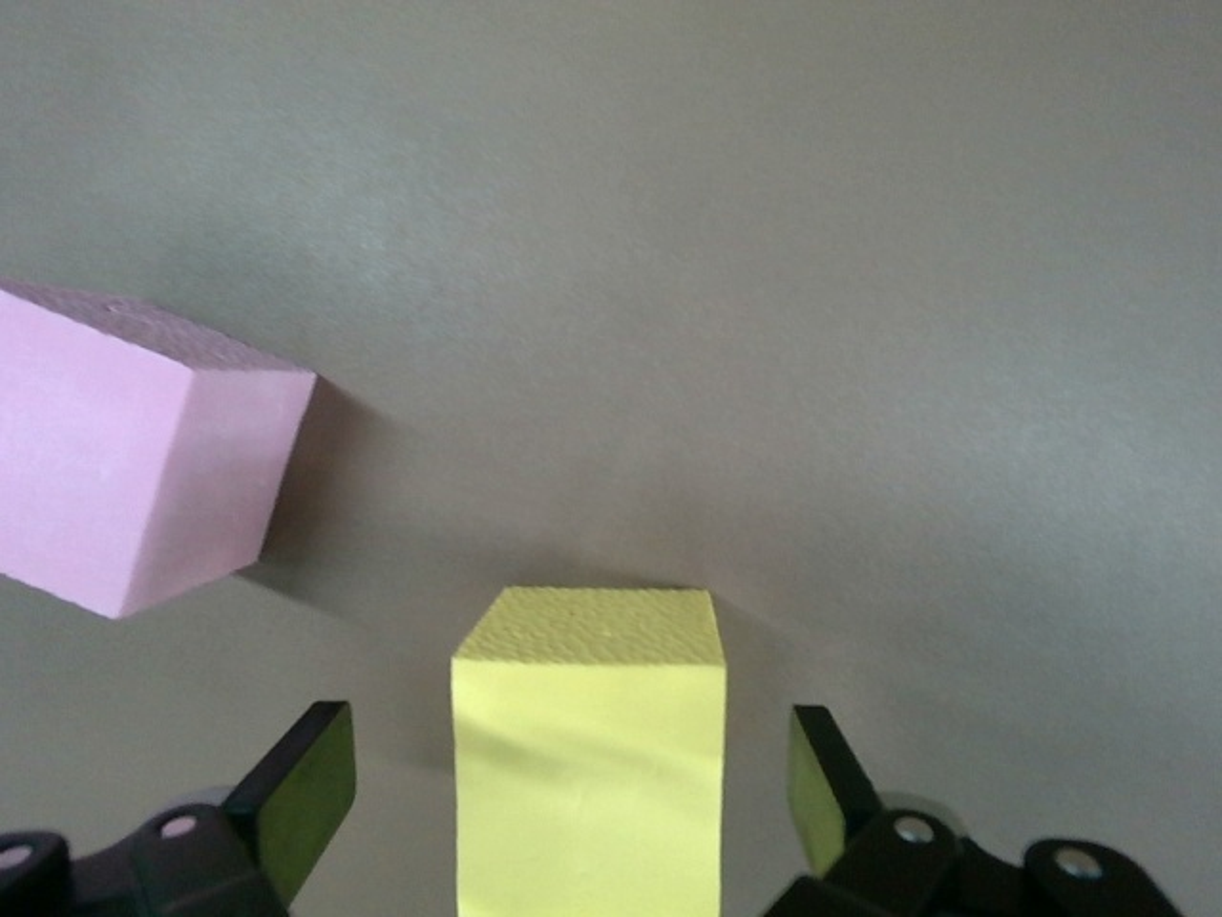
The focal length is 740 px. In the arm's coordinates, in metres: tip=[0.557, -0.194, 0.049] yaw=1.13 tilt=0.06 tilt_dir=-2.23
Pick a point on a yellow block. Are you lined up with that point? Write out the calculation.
Yellow block: at (587, 688)
Where the gripper would land: (570, 746)
Gap right in the picture: about 0.004 m
Gap up in the picture: about 0.014 m
Picture right, in the arm's axes = (cos(yaw), sin(yaw)) = (cos(1.13), sin(1.13)) = (0.427, 0.904)
Picture up, in the arm's axes = (-sin(yaw), cos(yaw)) = (-0.904, 0.427)
Move = gap right * picture right + gap up * picture up = 0.004 * (0.427, 0.904) + 0.014 * (-0.904, 0.427) = (-0.011, 0.010) m
New position = tip + move = (0.557, -0.194) + (-0.011, 0.010) = (0.546, -0.184) m
Distance to move = sqrt((-0.011)^2 + 0.010^2) = 0.015 m
Lined up (within 0.02 m)? 0.015 < 0.02, so yes
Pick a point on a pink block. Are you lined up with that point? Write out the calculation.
Pink block: at (149, 428)
Where the gripper would land: (570, 746)
Gap right in the picture: about -0.091 m
Gap up in the picture: about 0.073 m
Picture right, in the arm's axes = (cos(yaw), sin(yaw)) = (cos(1.13), sin(1.13)) = (0.427, 0.904)
Picture up, in the arm's axes = (-sin(yaw), cos(yaw)) = (-0.904, 0.427)
Move = gap right * picture right + gap up * picture up = -0.091 * (0.427, 0.904) + 0.073 * (-0.904, 0.427) = (-0.105, -0.051) m
New position = tip + move = (0.557, -0.194) + (-0.105, -0.051) = (0.452, -0.245) m
Distance to move = sqrt((-0.105)^2 + (-0.051)^2) = 0.117 m
Lined up (within 0.02 m)? 0.117 >= 0.02, so no
